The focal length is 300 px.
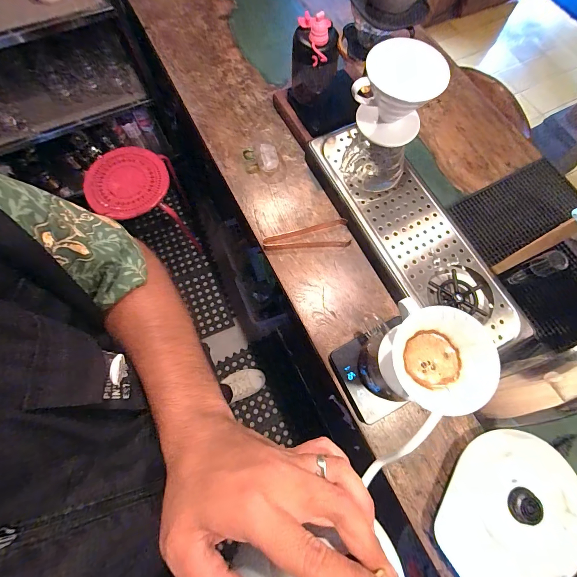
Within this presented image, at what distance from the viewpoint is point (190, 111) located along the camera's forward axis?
0.680m

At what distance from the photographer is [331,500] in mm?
201

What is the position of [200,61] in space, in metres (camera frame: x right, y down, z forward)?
(-0.213, -0.557, 0.724)

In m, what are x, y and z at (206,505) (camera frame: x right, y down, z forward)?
(-0.051, 0.136, 0.201)

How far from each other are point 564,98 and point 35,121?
2.604 meters

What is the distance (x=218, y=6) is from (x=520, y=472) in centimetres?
118.4

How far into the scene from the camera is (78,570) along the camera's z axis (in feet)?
0.704

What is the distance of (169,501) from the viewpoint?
21.0cm

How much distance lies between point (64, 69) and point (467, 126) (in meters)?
1.371

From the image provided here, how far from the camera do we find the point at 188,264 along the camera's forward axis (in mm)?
1439

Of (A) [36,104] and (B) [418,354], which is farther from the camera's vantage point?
(A) [36,104]

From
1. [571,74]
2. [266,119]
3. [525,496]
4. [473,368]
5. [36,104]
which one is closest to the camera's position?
[473,368]

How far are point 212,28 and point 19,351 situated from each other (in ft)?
2.962

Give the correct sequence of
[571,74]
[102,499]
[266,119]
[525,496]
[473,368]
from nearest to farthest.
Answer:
[102,499], [473,368], [525,496], [266,119], [571,74]

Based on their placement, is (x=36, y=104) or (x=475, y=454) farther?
(x=36, y=104)

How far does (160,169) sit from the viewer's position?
1.079 metres

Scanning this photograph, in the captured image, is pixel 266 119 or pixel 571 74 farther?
pixel 571 74

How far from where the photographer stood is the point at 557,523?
42.5 centimetres

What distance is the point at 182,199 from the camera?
148.1 centimetres

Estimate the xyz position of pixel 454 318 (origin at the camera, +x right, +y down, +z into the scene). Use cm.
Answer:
(19.4, 3.3, 34.4)

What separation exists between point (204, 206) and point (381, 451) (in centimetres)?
131.9

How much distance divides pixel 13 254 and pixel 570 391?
60.9 centimetres

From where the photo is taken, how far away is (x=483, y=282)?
52.5cm
